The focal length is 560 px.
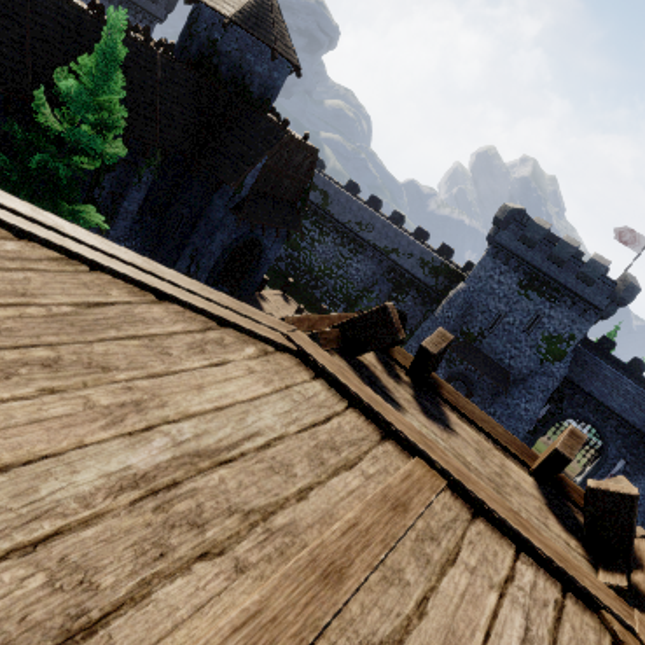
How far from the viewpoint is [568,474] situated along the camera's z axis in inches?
2163

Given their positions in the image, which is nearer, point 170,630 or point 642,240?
point 170,630

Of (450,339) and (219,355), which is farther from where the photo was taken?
(450,339)

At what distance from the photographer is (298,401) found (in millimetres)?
3263

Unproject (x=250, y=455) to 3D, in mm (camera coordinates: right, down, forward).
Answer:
(-329, 612, 2528)

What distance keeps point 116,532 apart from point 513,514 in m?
2.47

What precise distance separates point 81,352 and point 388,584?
65.8 inches

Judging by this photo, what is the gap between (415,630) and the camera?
2128mm

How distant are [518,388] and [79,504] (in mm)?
46161

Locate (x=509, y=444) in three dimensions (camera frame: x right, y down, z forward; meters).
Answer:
(1.49, 0.99, 4.46)

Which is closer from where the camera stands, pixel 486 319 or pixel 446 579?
pixel 446 579

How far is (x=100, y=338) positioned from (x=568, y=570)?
9.32ft

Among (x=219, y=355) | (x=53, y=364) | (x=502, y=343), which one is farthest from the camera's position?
(x=502, y=343)

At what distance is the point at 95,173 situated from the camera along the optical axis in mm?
22722

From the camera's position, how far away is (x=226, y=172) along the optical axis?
2563cm

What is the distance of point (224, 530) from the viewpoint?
2028 mm

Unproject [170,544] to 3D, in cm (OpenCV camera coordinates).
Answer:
(-51, 74, 183)

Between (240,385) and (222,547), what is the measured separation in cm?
118

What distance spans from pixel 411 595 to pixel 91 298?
7.07ft

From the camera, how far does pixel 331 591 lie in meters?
2.01

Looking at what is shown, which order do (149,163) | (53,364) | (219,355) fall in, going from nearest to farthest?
(53,364) < (219,355) < (149,163)

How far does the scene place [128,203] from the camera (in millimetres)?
25044

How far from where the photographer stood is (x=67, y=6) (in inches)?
775
